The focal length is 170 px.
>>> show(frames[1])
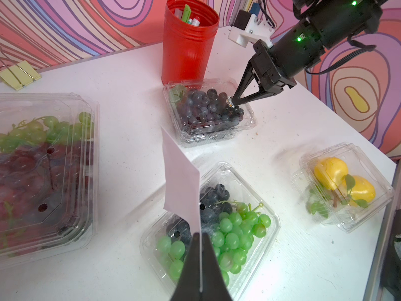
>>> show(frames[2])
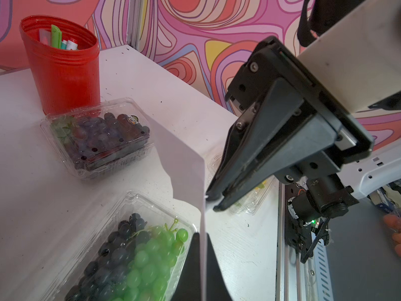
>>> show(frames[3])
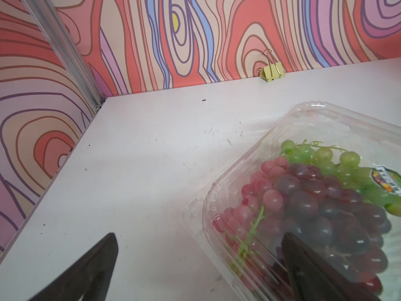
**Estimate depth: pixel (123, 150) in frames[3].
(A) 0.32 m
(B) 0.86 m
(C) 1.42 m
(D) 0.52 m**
(A)

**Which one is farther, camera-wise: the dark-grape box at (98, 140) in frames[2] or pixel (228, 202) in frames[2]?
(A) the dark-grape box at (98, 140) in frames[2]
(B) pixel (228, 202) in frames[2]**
(A)

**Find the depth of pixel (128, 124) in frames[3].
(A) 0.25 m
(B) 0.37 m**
(B)

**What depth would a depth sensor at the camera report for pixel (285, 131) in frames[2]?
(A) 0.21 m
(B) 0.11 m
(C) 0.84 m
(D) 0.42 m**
(B)

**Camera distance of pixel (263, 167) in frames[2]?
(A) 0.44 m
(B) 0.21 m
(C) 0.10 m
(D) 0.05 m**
(C)

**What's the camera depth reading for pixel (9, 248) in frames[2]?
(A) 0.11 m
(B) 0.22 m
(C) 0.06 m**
(B)

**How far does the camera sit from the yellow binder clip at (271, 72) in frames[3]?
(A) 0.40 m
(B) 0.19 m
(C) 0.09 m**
(A)

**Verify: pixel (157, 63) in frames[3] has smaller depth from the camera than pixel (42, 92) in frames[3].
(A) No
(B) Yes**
(A)

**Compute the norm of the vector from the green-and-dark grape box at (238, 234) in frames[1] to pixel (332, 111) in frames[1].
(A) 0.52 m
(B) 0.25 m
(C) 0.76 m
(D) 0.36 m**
(A)

